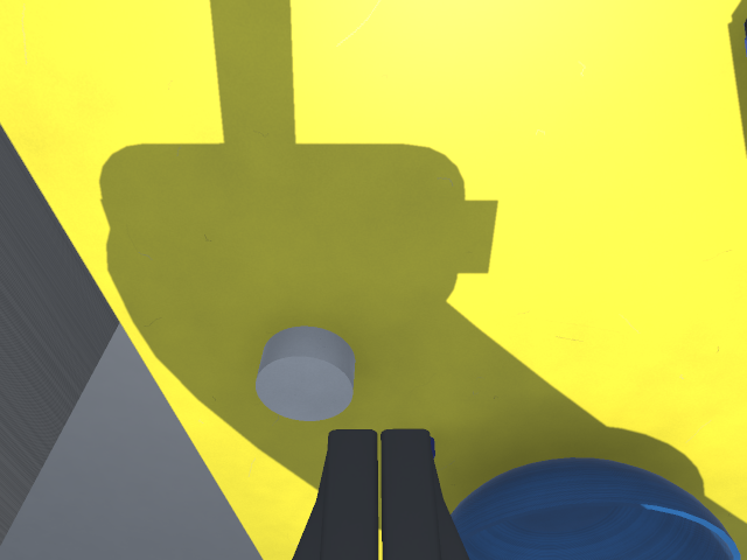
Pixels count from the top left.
How far forward, along the gripper's axis, is the bowl seen at <587, 523> from the tips of the jaws, in inches? Leave out the unit. 3.9
Given the gripper's current pointing direction, how far ahead of the fingertips is the cap seen at <306, 373>, in inches? Leave out the unit. 3.4
How far is the spot at pixel <608, 221> from my fingertips, in inches? Leave out the unit. 5.1
In which lateral direction, left or right, does the cap seen at <306, 373> sit relative to the gripper? left
Identify whether the bowl seen at <587, 523> is left or right of the gripper in the image. right
After going 2 in forward, am I still short of the spot at pixel <669, 144>? Yep.
Is the spot at pixel <271, 111> further left than the gripper is? Yep.
Determine whether the spot at pixel <669, 144> is positioned to the right of the gripper in the frame. Yep.
